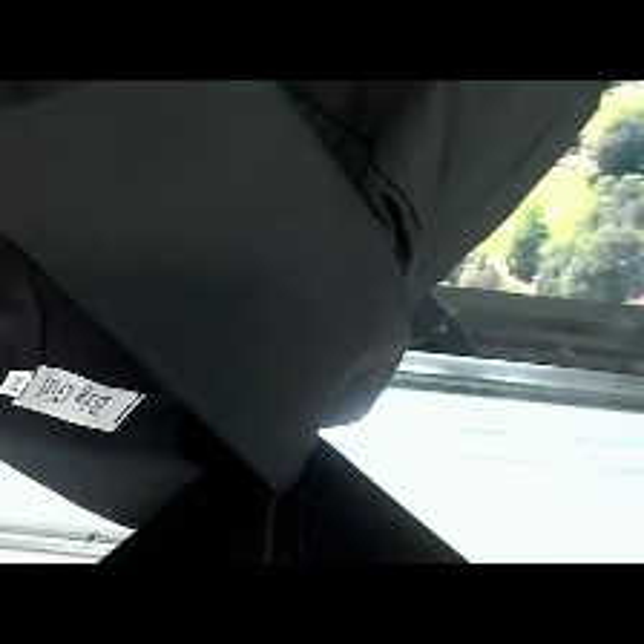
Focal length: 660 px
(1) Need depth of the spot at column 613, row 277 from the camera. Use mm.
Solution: 344
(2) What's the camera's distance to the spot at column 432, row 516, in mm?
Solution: 418
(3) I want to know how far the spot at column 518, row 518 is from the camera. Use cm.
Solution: 41
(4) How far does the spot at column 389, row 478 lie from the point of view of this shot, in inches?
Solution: 16
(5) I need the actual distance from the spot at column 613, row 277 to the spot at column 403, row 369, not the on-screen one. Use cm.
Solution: 12
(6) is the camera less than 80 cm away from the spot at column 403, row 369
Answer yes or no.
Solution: Yes.
